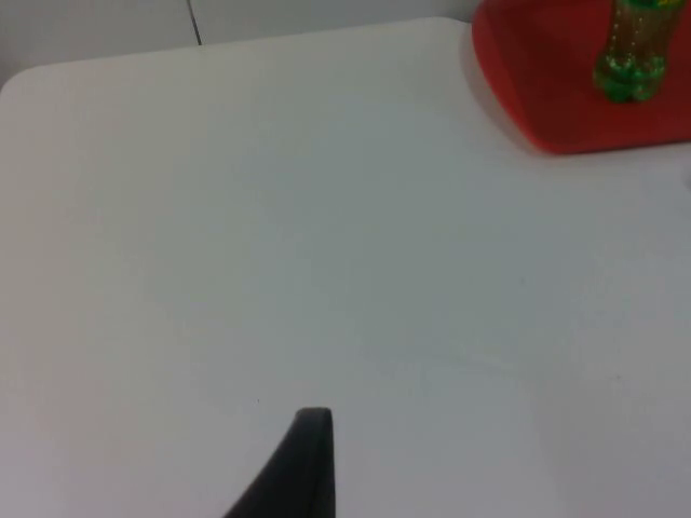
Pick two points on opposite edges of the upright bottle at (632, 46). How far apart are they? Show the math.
True span ~ 5.3 cm
Edges: (606, 39), (665, 55)
Span in the image = sqrt((665 - 606)**2 + (55 - 39)**2) = 61 px
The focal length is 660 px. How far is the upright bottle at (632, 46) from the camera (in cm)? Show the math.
Distance = focal length * true span / span in the image = 660 * 5.3 / 61 = 57.3 cm
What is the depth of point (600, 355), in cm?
45.4
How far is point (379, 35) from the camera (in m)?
0.731
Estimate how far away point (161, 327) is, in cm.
49.1
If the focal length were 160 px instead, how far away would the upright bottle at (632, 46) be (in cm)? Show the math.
Distance = focal length * true span / span in the image = 160 * 5.3 / 61 = 13.9 cm
